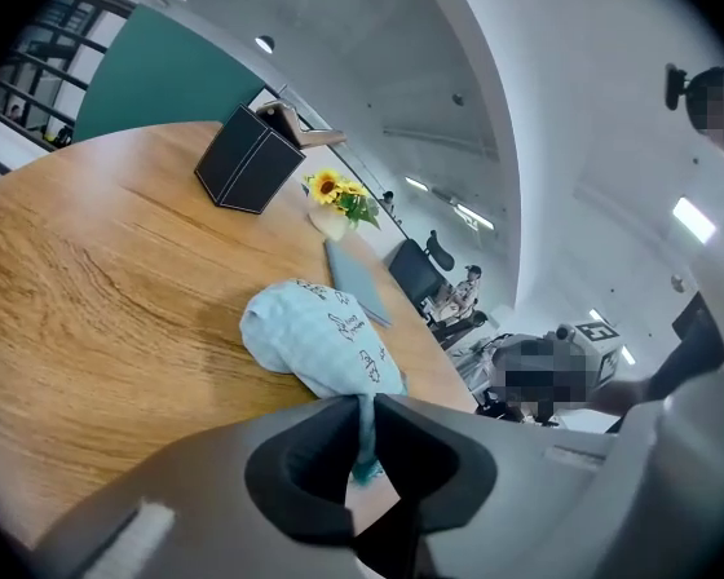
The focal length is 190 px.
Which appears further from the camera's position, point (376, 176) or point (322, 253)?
point (376, 176)

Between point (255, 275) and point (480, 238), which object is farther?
point (480, 238)

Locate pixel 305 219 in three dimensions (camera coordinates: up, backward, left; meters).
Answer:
(0.165, -0.437, 0.132)

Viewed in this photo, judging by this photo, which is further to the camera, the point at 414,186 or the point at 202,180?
the point at 414,186

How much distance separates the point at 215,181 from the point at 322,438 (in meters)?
0.279

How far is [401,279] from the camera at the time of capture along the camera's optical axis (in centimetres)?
122.3

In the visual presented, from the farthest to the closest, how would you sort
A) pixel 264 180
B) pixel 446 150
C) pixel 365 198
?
pixel 446 150
pixel 365 198
pixel 264 180

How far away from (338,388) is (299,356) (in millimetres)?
33

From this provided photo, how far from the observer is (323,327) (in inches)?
4.77

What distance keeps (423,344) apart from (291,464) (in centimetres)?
51.8

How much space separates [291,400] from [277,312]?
69mm

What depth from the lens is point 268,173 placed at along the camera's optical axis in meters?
0.218

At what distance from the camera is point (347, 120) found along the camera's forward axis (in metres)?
3.076

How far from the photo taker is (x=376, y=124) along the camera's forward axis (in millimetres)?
3233

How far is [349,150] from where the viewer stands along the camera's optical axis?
352.0 centimetres

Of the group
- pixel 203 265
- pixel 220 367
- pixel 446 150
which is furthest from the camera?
pixel 446 150

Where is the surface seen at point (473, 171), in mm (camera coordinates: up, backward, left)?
(2037, -2758, -1875)

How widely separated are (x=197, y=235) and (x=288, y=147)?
5.88 inches

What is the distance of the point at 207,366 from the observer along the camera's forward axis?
101 millimetres

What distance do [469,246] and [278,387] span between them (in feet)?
16.065

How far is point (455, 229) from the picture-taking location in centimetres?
425.7

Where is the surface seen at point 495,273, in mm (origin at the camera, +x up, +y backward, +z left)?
(383, -3798, -2959)

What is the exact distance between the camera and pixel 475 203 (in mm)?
3398
